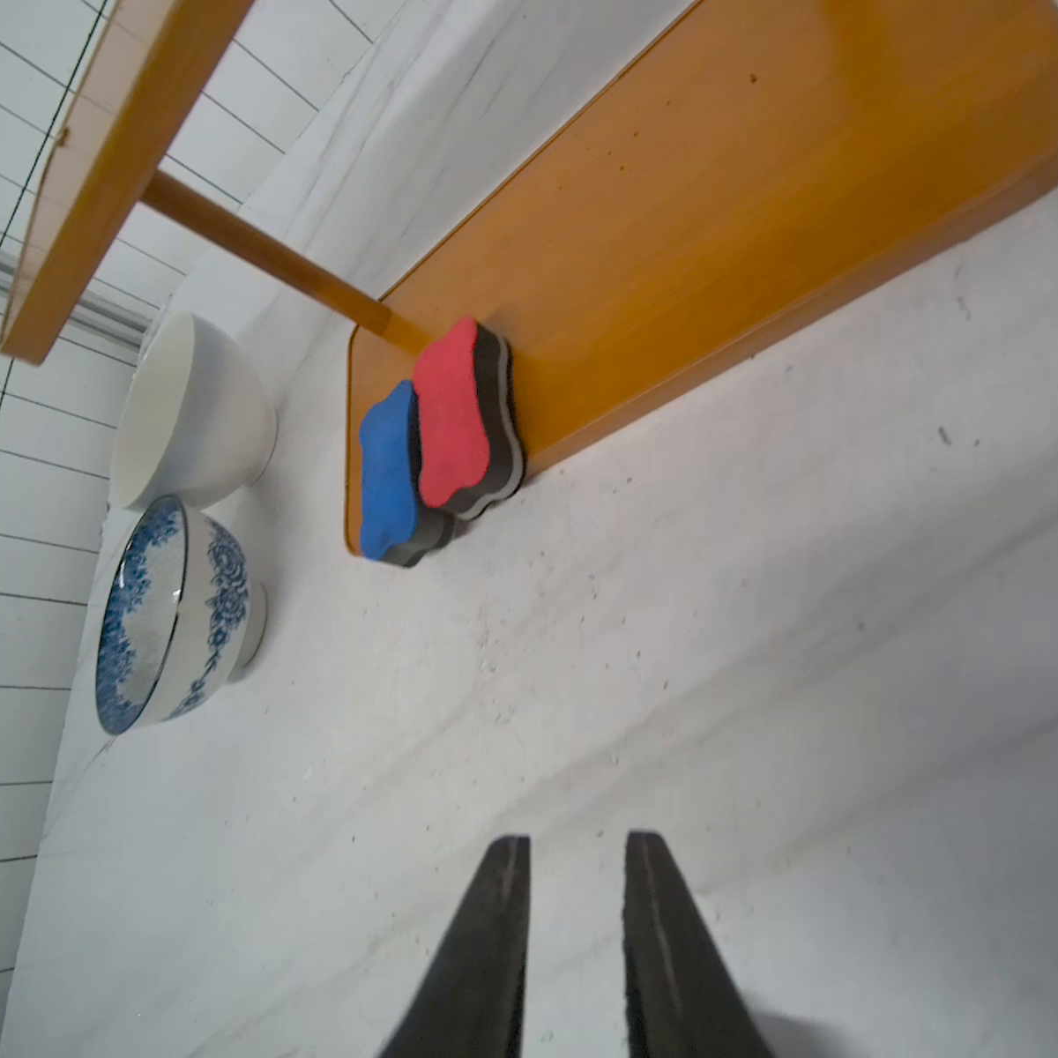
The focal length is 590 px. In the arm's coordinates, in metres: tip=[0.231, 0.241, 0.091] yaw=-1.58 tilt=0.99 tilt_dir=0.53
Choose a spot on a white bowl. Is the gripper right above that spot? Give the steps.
White bowl: pixel (196, 431)
Where the gripper would land: (764, 828)
Offset right in the picture ~ -0.291 m
Offset up in the picture ~ 0.174 m
Picture right, in the arm's axes = (cos(yaw), sin(yaw)) = (cos(-1.58), sin(-1.58)) = (-0.009, -1.000)
Picture up, in the arm's axes = (-sin(yaw), cos(yaw)) = (1.000, -0.009)
Move = offset right * picture right + offset up * picture up = -0.291 * (-0.009, -1.000) + 0.174 * (1.000, -0.009) = (0.177, 0.289) m
New position = tip + move = (0.231, 0.241) + (0.177, 0.289) = (0.408, 0.530) m
Length of the move = sqrt(0.177**2 + 0.289**2) = 0.339 m
Lined up (within 0.02 m)? 0.339 >= 0.02, so no
